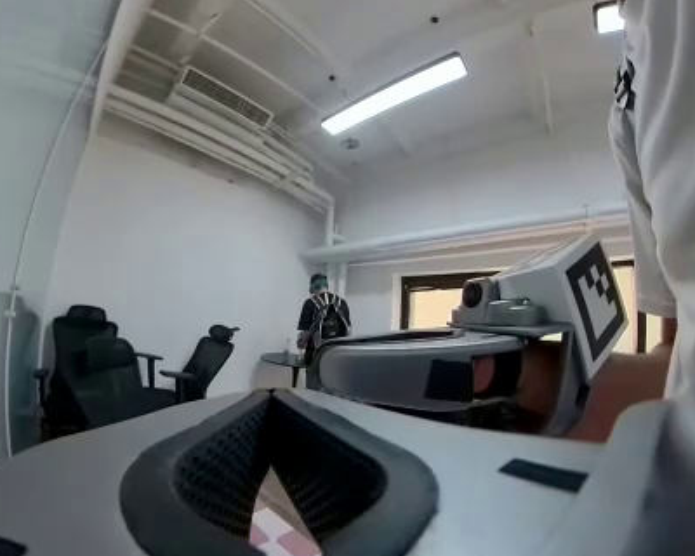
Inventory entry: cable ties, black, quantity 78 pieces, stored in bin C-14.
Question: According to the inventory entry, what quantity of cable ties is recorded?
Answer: The recorded quantity is 78 pieces.

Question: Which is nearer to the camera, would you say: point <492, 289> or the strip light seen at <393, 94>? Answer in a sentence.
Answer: Checking point <492, 289> against the strip light seen at <393, 94>, the one with less depth is point <492, 289>.

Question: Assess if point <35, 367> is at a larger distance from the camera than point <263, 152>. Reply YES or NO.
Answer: NO.

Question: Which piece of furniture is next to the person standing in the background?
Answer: A small dark table is next to the person in the background.

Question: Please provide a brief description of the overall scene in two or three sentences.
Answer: The photo shows an indoor room with white walls, exposed white pipes and bright ceiling lighting, seen from behind a gripper with dark, textured fingers. Black office chairs stand on the left, and a person wearing a dark top and straps over the back is in the background. On the right are another grey device carrying a white block with a black-and-white marker, and part of a person in light clothing.

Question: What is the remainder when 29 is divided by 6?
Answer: The remainder is 5.

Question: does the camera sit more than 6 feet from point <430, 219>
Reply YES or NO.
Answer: YES.

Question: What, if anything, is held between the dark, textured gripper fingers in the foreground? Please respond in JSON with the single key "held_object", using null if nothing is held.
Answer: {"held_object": null}

